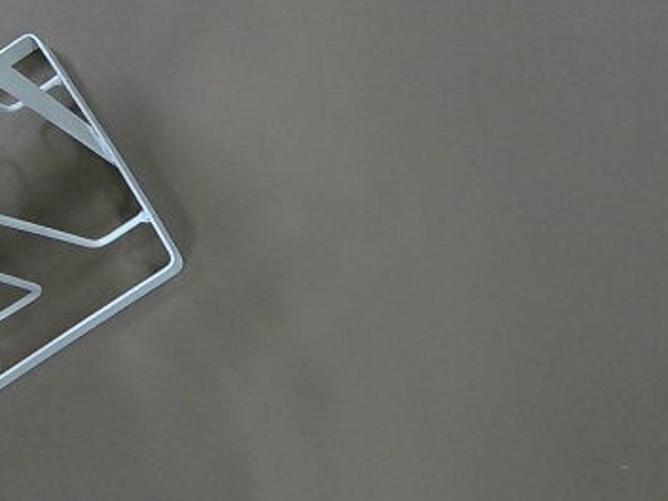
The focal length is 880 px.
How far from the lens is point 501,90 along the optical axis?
0.397m

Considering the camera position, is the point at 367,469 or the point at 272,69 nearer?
the point at 367,469

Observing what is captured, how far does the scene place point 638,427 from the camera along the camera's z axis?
370mm

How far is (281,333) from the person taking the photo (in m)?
0.391

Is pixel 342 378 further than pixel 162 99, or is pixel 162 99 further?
pixel 162 99

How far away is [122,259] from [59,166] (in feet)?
0.178

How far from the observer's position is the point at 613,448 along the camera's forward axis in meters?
0.370

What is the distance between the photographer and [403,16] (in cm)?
40.6

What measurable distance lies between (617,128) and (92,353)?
10.04 inches

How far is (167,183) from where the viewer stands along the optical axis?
1.333 feet

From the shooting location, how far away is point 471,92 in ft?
1.305

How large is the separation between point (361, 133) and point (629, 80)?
0.122 metres

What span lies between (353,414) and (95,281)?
0.131m

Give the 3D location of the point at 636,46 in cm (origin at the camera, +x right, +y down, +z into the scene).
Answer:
(13.6, -9.2, 39.3)

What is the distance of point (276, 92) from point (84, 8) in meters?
0.104

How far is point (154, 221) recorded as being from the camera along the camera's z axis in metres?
0.390

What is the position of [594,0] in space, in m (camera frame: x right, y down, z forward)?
(0.119, -0.114, 0.398)

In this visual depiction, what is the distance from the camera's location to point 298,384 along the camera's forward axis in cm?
38.7

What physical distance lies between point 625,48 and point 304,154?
6.01 inches

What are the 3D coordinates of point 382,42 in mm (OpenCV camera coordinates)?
(22, -96, 405)
